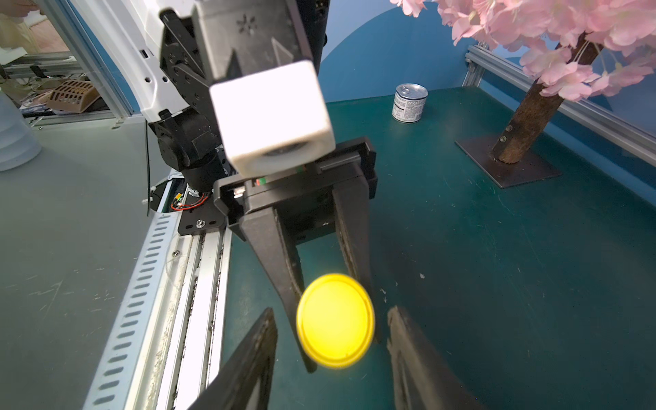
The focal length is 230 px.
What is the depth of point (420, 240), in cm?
36.0
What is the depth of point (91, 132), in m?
0.56
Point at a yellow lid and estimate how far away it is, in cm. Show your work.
Position in the image: (335, 319)
Endpoints: (296, 321), (374, 321)
Span in the image = 374 - 296 = 78 px
True span ≈ 3.3 cm
Distance = focal length · true span / span in the image = 230 · 3.3 / 78 = 9.7 cm
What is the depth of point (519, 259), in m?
0.34
